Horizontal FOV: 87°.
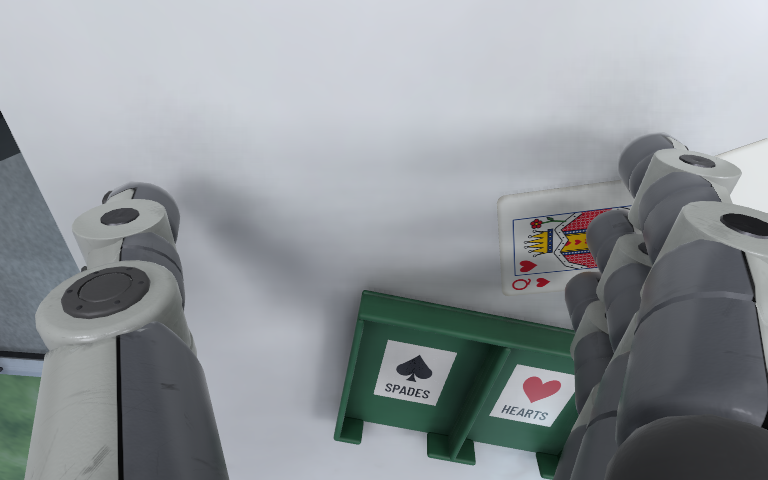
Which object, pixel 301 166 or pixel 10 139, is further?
pixel 10 139

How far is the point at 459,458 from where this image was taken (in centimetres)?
26.0

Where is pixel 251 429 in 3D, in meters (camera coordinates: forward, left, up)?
(0.294, 0.096, -0.137)

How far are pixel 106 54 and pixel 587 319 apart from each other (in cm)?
21.1

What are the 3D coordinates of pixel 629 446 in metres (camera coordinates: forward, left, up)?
(0.049, -0.030, -0.025)

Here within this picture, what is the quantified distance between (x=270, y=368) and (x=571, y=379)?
0.181m

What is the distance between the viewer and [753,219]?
83 mm

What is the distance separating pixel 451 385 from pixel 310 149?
16.2 cm

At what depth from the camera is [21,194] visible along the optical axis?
131.1cm

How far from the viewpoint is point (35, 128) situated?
0.591ft

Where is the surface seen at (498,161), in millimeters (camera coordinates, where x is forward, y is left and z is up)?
(171, -48, 33)

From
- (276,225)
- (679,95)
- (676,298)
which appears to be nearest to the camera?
(676,298)

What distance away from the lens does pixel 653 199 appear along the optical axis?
0.354 feet

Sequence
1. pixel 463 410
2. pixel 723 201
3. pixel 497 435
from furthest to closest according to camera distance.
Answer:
pixel 497 435 → pixel 463 410 → pixel 723 201

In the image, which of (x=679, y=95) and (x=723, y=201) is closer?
(x=723, y=201)

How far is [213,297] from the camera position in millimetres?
227

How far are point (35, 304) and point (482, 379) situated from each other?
77.43 inches

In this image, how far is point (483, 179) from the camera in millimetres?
176

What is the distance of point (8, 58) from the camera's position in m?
0.164

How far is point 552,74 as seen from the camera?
15.2 cm

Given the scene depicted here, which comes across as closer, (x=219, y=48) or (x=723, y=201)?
(x=723, y=201)

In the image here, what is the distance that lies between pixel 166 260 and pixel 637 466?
118 mm

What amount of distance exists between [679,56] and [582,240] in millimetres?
79
